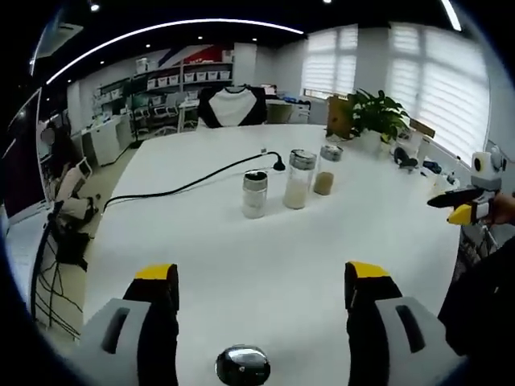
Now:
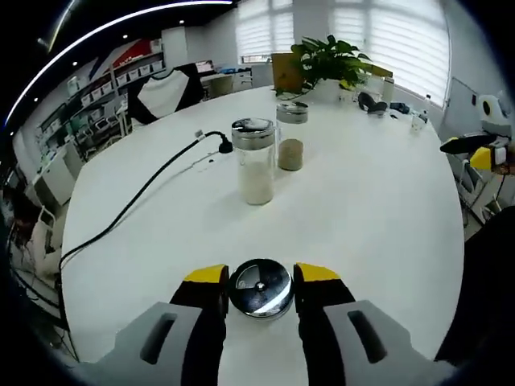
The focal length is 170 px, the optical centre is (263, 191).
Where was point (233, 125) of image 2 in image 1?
[292, 151]
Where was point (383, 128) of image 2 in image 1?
[408, 181]
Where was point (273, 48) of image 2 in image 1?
[334, 88]
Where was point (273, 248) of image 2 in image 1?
[295, 235]
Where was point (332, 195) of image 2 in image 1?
[345, 216]
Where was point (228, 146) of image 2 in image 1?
[280, 166]
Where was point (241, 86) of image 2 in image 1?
[298, 118]
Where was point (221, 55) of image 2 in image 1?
[286, 83]
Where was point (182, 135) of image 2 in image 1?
[243, 147]
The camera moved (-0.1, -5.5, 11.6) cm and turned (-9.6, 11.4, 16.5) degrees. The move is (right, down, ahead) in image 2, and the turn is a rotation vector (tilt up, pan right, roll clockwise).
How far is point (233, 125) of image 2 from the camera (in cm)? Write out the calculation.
Same point in image 1: (292, 151)
Lens distortion: small
Without the rotation = (292, 151) rotated by (9.6, -11.4, -16.5) degrees = (242, 118)
Shift in x = 242 - 233 = 9 px, too small to triangulate
Depth by eye ~ 19.3 cm
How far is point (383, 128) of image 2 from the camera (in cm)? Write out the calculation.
Same point in image 1: (408, 181)
Lens distortion: too large to triangulate
Depth by eye ~ 51.4 cm
